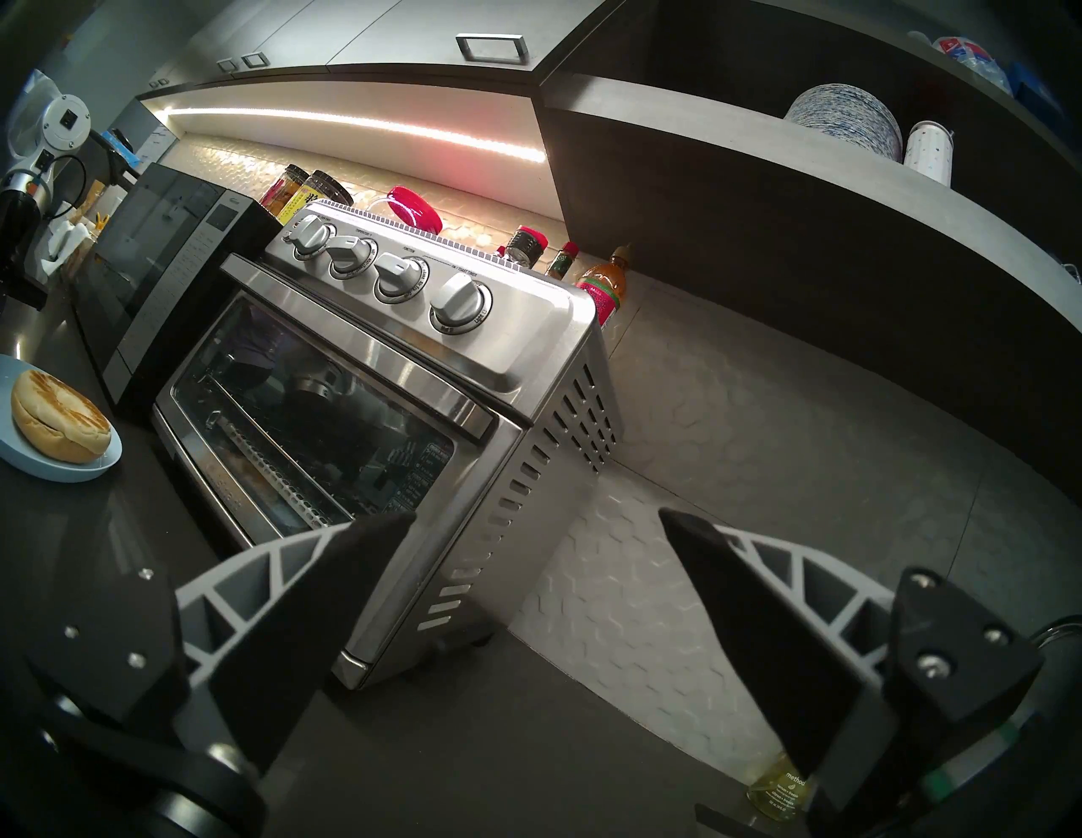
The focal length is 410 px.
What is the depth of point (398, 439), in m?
0.29
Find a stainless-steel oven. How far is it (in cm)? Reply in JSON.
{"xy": [324, 406], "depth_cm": 32.2}
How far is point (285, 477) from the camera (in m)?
0.31
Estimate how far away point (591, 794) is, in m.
0.31
